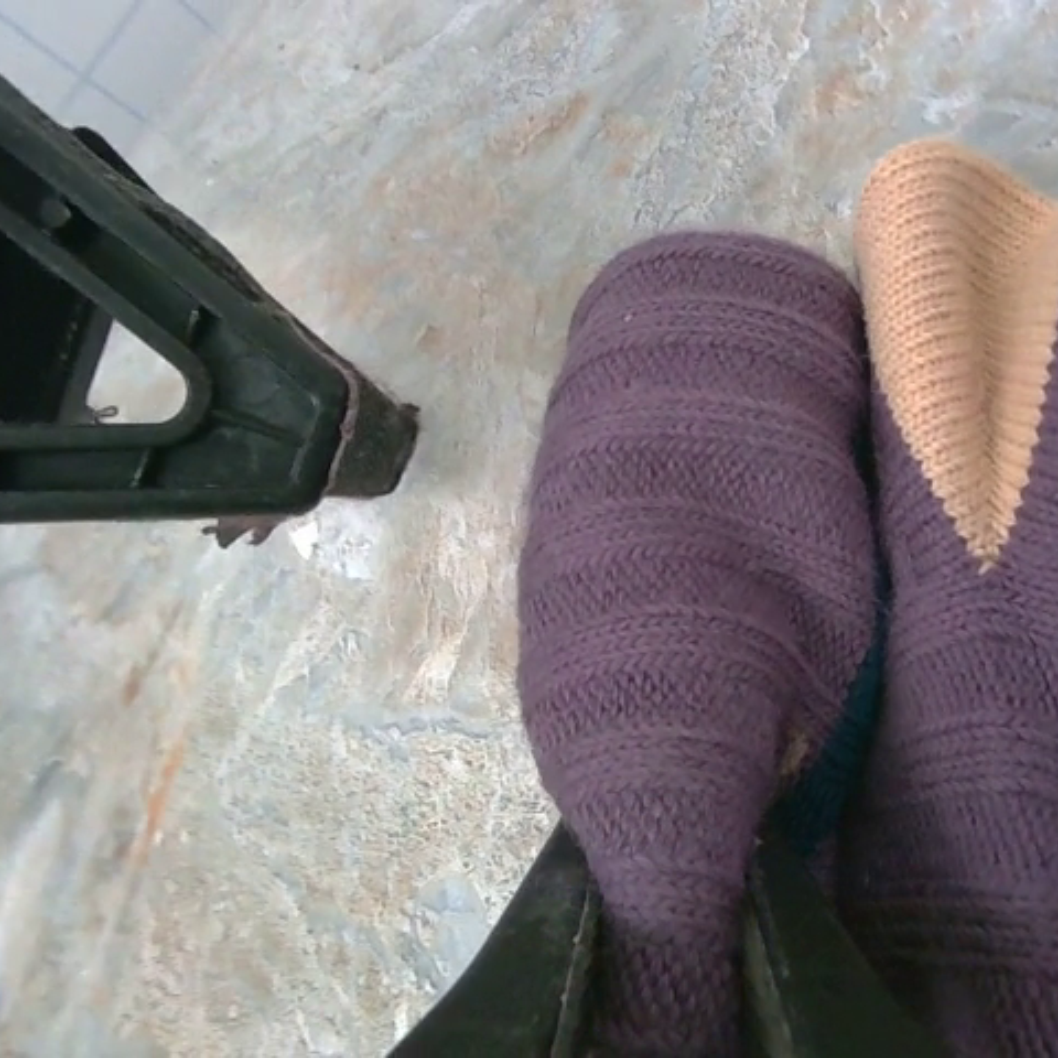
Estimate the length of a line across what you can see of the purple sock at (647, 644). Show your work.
True size ≈ 3.5 cm
Endpoints: (519, 644), (865, 644)
Size in the image = 865 - 519 = 346 px
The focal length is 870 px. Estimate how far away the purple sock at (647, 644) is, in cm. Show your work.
Depth = focal length * true size / size in the image = 870 * 3.5 / 346 = 8.8 cm
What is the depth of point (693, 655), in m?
0.08
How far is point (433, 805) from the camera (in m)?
0.14
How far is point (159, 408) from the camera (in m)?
0.30
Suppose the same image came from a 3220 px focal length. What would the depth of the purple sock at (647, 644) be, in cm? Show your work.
Depth = focal length * true size / size in the image = 3220 * 3.5 / 346 = 32.6 cm
